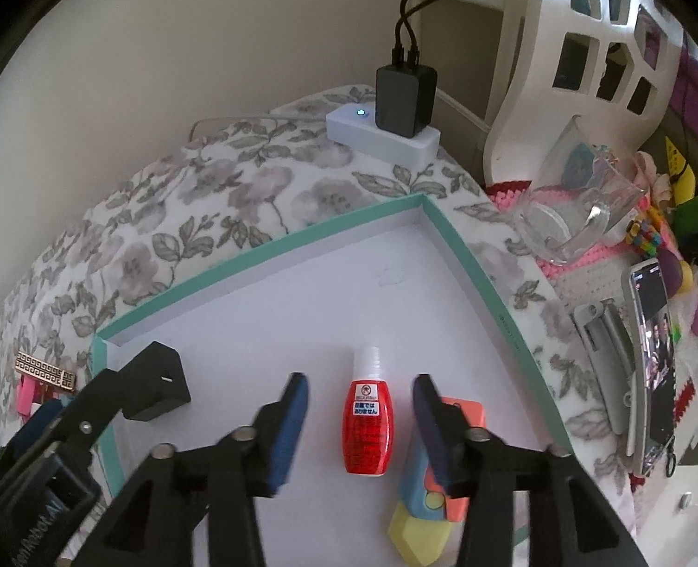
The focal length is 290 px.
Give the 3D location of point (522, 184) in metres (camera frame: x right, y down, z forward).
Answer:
(0.177, -0.107, 0.243)

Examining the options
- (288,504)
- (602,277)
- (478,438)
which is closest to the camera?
(478,438)

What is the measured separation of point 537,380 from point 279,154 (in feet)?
1.013

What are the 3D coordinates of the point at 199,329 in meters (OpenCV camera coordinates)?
(-0.111, 0.032, 0.190)

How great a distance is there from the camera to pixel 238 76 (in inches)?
12.30

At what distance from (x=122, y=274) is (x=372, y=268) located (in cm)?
25.5

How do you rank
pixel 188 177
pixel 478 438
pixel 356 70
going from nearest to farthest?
pixel 478 438
pixel 188 177
pixel 356 70

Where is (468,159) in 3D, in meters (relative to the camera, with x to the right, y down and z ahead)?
(0.156, -0.168, 0.331)

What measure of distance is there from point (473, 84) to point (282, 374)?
380 mm

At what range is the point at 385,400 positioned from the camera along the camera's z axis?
0.459 feet

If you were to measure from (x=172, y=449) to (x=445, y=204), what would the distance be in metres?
0.247

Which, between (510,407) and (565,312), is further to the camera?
(565,312)

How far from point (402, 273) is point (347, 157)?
0.481 ft

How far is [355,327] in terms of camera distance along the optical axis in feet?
0.595

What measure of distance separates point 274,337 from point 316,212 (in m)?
0.111

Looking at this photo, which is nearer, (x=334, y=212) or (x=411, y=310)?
(x=411, y=310)

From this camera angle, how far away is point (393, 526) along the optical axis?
0.111 metres

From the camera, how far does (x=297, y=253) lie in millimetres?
200

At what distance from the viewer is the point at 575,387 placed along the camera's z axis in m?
0.145

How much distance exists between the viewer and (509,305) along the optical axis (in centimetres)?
18.1

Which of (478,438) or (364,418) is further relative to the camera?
(364,418)

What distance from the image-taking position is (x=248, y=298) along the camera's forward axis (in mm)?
198

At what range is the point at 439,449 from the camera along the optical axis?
68 mm
